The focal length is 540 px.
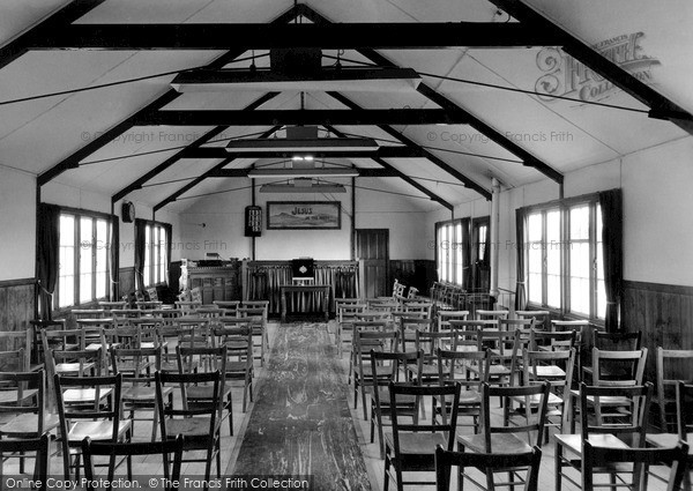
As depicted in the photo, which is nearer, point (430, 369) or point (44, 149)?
point (430, 369)

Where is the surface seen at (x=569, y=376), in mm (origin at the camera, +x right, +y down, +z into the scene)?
(1667, 973, 3998)

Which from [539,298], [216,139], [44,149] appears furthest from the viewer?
[216,139]

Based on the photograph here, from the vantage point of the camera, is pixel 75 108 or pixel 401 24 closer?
pixel 401 24

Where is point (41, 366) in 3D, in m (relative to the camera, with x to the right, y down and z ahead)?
(-3.50, 1.39, 6.14)

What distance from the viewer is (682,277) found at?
562 cm

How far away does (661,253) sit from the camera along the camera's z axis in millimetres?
5938

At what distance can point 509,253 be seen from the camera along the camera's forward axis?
1056 cm

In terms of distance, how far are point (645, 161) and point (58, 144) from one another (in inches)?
295

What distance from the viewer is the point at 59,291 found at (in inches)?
341

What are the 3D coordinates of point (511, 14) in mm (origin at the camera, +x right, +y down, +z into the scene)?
(1632, -2291, 5316)

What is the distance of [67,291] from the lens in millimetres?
8977

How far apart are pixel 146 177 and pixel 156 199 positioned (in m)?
2.63

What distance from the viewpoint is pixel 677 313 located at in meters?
5.68

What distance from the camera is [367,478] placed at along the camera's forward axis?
12.9 feet

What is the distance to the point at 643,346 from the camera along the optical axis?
627 cm

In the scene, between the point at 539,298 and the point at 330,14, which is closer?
the point at 330,14

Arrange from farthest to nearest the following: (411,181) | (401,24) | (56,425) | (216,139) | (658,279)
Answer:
(411,181), (216,139), (658,279), (401,24), (56,425)

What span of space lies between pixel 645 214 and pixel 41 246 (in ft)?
26.5

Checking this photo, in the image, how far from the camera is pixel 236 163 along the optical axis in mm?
14336

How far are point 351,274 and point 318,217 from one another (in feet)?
12.8

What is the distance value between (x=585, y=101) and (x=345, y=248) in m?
11.4

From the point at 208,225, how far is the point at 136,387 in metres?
12.3
